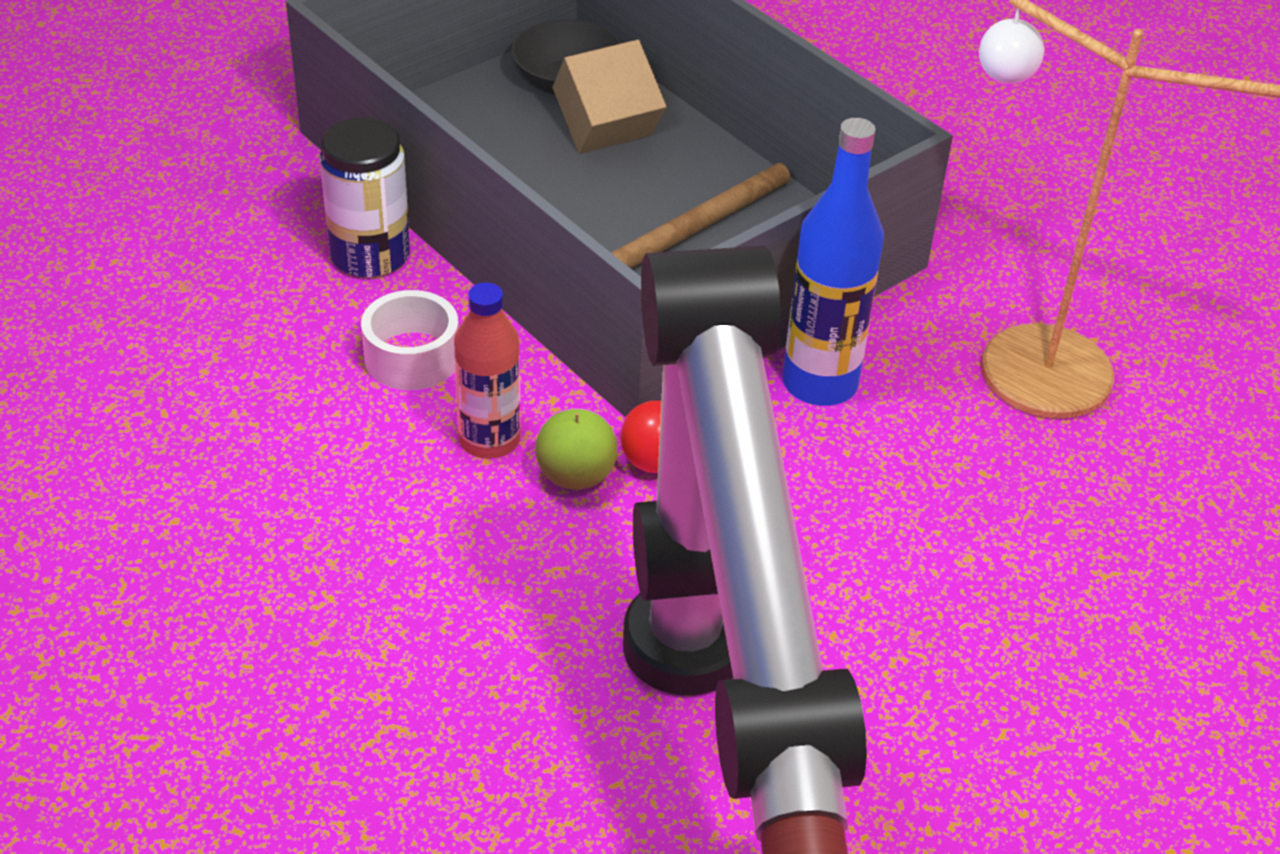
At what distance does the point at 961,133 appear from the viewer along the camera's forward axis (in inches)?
82.29

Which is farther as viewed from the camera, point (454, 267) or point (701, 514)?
point (454, 267)

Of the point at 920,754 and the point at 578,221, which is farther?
the point at 578,221

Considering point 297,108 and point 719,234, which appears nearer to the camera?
point 719,234

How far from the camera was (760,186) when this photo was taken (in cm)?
196.3

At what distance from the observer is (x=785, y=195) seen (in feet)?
6.523

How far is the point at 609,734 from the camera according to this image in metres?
1.470

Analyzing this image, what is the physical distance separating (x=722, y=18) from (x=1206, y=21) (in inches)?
27.51

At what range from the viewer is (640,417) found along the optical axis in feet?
5.396

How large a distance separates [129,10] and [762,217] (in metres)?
0.847

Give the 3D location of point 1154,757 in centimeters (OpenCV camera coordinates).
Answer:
(42.1, 27.1, 147.4)

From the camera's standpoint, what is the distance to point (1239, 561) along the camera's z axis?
1.632 meters

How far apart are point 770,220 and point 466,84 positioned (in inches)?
22.84

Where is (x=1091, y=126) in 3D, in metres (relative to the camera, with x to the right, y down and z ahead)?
(0.529, -0.352, 2.110)

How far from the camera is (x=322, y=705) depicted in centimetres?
147.9

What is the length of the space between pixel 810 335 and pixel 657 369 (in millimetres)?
148

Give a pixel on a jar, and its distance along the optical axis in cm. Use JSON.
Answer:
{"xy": [365, 197], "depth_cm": 178.7}

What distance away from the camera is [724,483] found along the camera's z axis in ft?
4.028
